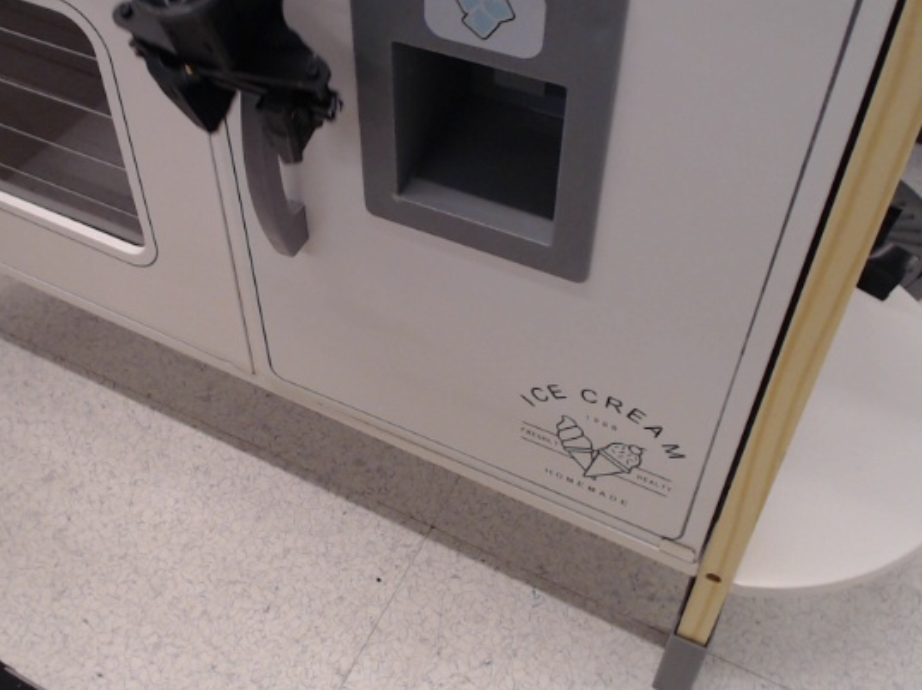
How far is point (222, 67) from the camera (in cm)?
41.6
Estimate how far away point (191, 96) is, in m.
0.461
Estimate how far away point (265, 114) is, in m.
0.430
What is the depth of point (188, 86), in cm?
45.6
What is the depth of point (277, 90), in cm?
42.6
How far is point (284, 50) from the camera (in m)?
0.417
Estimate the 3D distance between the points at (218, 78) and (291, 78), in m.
0.047
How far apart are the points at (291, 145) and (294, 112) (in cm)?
2.2
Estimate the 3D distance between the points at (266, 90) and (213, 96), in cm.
5.4
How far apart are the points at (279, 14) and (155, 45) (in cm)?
5.8
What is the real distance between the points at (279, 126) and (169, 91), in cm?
5.8
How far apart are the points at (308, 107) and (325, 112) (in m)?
0.008
